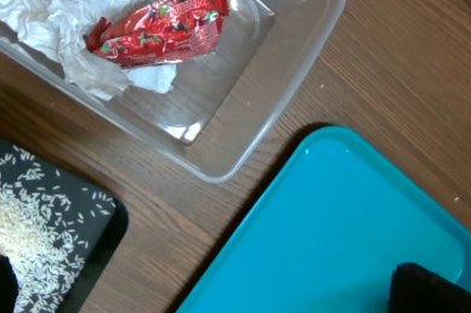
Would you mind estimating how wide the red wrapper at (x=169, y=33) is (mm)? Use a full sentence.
For the red wrapper at (x=169, y=33), the width is 48 millimetres.
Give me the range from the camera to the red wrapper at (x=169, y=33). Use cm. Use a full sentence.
From the lens, the red wrapper at (x=169, y=33) is about 30.8 centimetres away.
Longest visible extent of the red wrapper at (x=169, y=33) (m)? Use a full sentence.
A ruler laid along the red wrapper at (x=169, y=33) would read about 0.114 metres.
